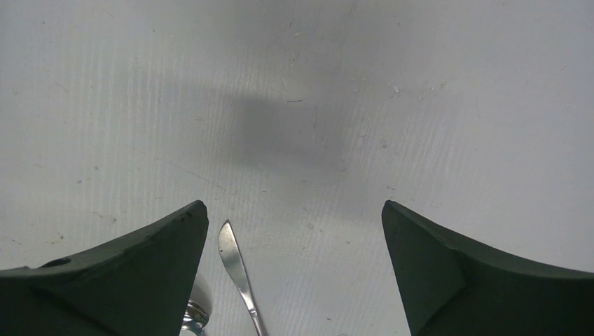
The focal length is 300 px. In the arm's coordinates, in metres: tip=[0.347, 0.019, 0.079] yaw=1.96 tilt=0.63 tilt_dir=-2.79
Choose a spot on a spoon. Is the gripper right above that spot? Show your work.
Spoon: pixel (195, 322)
Going straight down, the gripper lands at: (289, 170)
Gap right in the image ≈ -0.075 m
Gap up in the image ≈ -0.119 m
Image right, in the arm's axes = (cos(yaw), sin(yaw)) = (cos(1.96), sin(1.96)) = (-0.379, 0.925)
Image up, in the arm's axes = (-sin(yaw), cos(yaw)) = (-0.925, -0.379)
Move = gap right · image right + gap up · image up = -0.075 · (-0.379, 0.925) + (-0.119) · (-0.925, -0.379) = (0.139, -0.024) m
New position = tip + move = (0.347, 0.019) + (0.139, -0.024) = (0.486, -0.005) m
Length of the move = √(0.139² + (-0.024)²) = 0.141 m
Lined up (within 0.02 m)? 0.141 ≥ 0.02, so no
